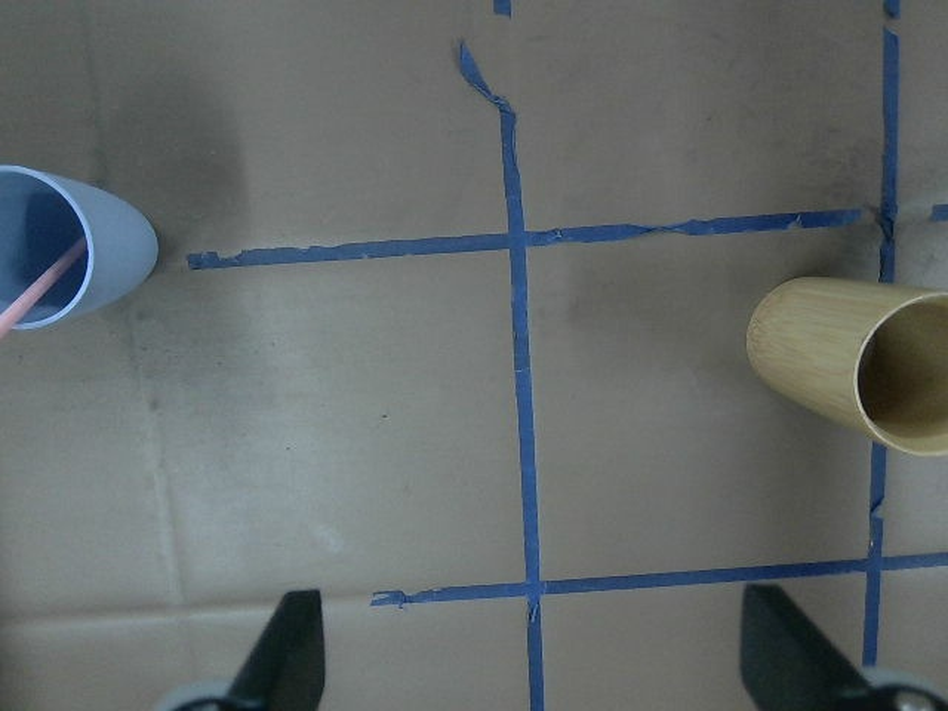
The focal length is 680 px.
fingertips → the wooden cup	24.8 centimeters.
